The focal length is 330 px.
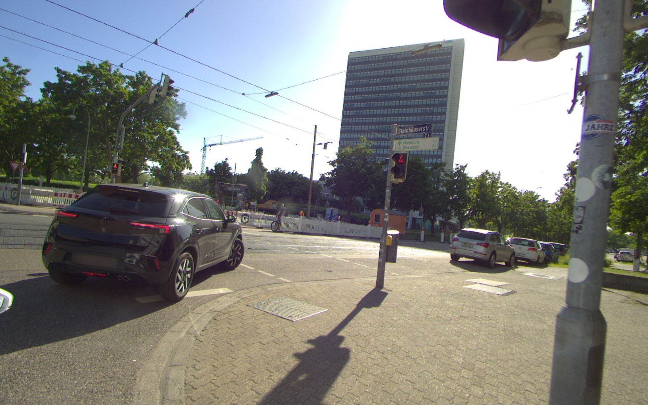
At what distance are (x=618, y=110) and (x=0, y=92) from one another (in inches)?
1756

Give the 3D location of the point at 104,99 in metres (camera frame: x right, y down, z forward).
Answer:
(-18.46, -9.00, 27.81)

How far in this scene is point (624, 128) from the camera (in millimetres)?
1253

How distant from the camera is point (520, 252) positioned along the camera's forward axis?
746 inches

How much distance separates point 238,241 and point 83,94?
3039 cm

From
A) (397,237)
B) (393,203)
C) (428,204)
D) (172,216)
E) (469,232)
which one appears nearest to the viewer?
(172,216)

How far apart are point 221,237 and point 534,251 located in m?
18.5

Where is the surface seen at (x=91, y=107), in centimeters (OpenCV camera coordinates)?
(-2091, -896, 2972)

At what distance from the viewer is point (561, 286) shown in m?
11.1

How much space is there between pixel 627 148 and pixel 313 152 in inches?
1377

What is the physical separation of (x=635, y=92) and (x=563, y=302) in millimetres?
8804

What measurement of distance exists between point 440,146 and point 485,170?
6268cm

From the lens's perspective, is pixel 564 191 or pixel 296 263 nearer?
pixel 296 263

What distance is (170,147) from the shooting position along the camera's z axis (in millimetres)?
31878

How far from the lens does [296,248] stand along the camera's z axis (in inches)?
515

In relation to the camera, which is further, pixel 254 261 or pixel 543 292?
pixel 543 292

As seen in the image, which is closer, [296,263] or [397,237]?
[296,263]

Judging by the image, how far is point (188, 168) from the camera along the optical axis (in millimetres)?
40648

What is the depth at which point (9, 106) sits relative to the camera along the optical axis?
94.4 ft

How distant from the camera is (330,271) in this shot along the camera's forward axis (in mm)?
8914

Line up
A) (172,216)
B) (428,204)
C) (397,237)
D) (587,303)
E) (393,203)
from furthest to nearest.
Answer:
(428,204) → (393,203) → (397,237) → (587,303) → (172,216)

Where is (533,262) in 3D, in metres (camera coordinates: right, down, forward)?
(11.71, 2.73, 18.77)

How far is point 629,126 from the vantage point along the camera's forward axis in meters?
1.28
